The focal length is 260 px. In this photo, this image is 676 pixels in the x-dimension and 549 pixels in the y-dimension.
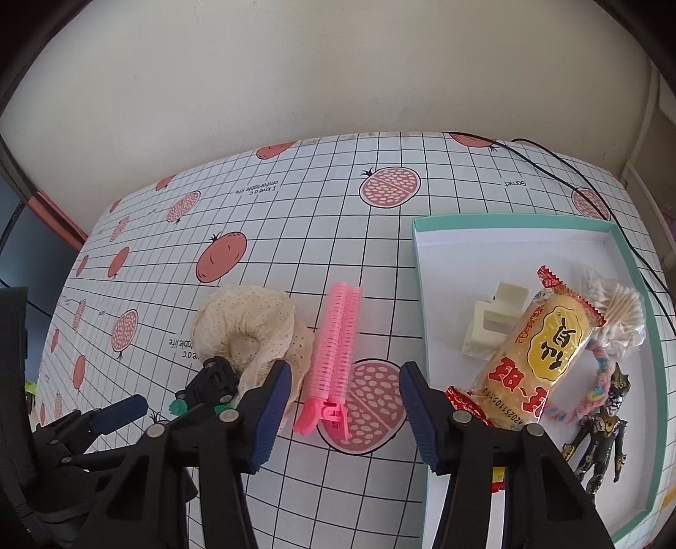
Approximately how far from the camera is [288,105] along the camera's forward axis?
1.141 feet

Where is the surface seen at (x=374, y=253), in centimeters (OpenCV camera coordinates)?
(2.7, -3.8, 21.9)

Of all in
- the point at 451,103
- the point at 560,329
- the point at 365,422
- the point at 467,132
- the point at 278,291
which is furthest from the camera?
the point at 467,132

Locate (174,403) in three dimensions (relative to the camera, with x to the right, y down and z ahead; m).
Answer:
(-0.128, 0.080, 0.155)

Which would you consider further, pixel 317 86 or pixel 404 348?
pixel 317 86

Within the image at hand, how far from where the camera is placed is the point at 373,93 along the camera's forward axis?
310 millimetres

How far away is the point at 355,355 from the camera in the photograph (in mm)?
183

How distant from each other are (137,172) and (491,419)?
34.66 inches

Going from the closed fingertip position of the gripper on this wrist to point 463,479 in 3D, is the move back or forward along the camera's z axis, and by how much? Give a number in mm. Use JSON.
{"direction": "back", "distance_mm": 80}

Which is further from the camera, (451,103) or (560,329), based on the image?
(451,103)

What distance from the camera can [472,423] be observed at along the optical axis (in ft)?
0.23

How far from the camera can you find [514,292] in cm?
14.2

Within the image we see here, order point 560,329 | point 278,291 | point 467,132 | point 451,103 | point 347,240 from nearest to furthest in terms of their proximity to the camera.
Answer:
point 560,329 → point 278,291 → point 347,240 → point 451,103 → point 467,132

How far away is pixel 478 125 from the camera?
0.31m

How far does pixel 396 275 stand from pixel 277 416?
0.15 meters

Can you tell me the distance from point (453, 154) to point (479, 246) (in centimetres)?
14.7

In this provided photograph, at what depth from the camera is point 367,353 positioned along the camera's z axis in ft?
0.60

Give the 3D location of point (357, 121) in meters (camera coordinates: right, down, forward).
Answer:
(0.025, -0.294, 0.361)

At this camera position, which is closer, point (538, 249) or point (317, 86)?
point (538, 249)

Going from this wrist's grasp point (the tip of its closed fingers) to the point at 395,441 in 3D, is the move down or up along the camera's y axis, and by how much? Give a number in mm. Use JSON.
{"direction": "down", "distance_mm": 58}

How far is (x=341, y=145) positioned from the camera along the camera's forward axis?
1.010 ft

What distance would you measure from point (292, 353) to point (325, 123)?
0.39m

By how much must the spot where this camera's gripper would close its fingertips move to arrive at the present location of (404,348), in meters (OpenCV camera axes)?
(0.042, -0.001, 0.049)

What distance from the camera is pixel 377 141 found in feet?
0.97

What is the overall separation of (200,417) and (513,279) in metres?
0.24

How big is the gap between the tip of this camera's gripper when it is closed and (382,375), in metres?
0.05

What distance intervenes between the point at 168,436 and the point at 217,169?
1.422 ft
